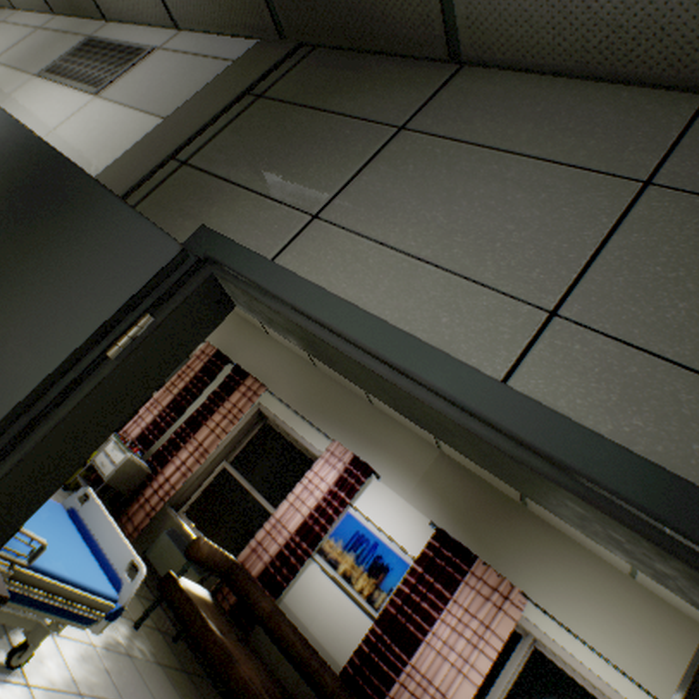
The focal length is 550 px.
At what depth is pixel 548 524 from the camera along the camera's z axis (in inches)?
235

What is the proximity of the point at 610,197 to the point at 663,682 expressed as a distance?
5057 mm

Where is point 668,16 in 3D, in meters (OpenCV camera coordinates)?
(0.86, -0.92, 1.49)

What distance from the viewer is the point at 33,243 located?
70.2 inches

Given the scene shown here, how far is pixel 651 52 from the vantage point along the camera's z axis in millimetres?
1597

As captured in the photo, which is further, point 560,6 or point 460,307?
point 560,6

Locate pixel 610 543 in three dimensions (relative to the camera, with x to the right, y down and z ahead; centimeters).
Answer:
(51, 37, 125)

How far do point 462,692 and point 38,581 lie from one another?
3.84 m

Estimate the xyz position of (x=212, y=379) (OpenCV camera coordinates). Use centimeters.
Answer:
(-200, 39, 789)

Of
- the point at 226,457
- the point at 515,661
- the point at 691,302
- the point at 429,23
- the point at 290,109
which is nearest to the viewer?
the point at 691,302

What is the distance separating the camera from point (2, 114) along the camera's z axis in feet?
6.74

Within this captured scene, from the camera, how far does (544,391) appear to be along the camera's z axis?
129cm

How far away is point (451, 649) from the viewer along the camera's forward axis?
549cm

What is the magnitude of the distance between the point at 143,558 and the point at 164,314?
19.3 feet

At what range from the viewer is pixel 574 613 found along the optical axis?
5559 mm

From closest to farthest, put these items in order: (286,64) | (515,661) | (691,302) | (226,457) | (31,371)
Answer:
(691,302) → (31,371) → (286,64) → (515,661) → (226,457)

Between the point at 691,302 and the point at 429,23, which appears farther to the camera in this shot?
the point at 429,23

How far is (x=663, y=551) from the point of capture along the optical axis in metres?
1.09

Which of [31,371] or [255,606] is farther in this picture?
[255,606]

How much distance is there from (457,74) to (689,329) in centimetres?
128

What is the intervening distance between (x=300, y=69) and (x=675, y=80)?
1.49m

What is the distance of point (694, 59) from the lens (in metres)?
1.55

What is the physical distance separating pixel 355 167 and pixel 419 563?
193 inches
